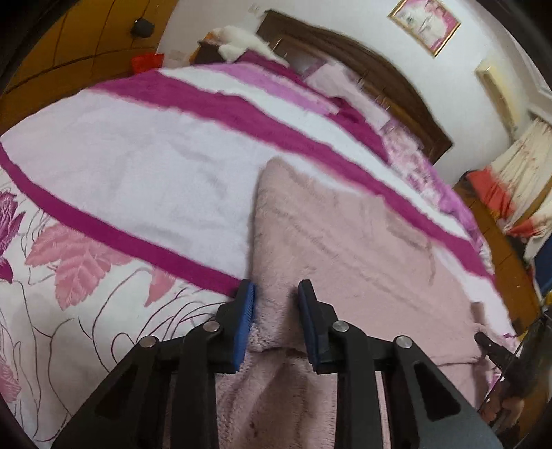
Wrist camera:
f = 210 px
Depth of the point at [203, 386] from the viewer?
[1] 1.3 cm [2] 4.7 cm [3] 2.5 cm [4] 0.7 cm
2

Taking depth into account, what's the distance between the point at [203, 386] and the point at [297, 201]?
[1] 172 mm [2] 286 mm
1

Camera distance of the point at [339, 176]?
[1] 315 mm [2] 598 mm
1

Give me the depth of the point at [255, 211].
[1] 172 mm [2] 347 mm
1

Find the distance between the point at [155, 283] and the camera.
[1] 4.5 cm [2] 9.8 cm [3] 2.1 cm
2

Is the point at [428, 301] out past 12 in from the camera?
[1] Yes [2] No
2

